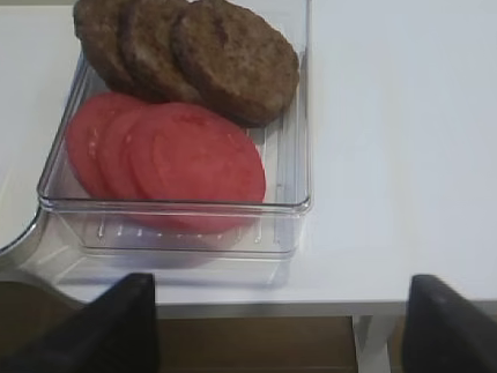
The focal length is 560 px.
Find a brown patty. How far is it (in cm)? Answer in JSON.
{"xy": [240, 64], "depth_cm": 35.1}
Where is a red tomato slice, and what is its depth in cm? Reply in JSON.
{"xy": [89, 121], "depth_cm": 30.5}
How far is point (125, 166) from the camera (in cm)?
29.1
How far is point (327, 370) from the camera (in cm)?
98.1
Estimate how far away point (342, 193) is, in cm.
33.9
